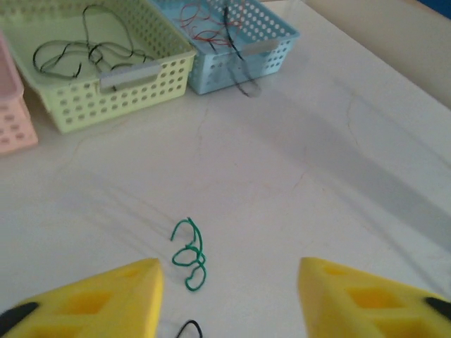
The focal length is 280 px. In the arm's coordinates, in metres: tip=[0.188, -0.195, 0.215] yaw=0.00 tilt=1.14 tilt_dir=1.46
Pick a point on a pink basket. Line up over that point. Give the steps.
Pink basket: pixel (17, 134)
Spot straight below the gripper: below the image
Gap right in the image ≈ -0.205 m
Gap up in the image ≈ 0.192 m
Image right, in the arm's axes = (cos(yaw), sin(yaw)) = (cos(0.00), sin(0.00)) = (1.000, 0.000)
Image up, in the arm's axes = (-sin(yaw), cos(yaw)) = (0.000, 1.000)
Move = gap right × image right + gap up × image up = -0.205 × (1.000, 0.000) + 0.192 × (0.000, 1.000) = (-0.205, 0.192) m
Target = tip + move = (0.188, -0.195) + (-0.205, 0.192) = (-0.017, -0.003) m
Distance to move = √((-0.205)² + 0.192²) = 0.281 m
Lined up already (within 0.02 m)? 0.281 ≥ 0.02, so no
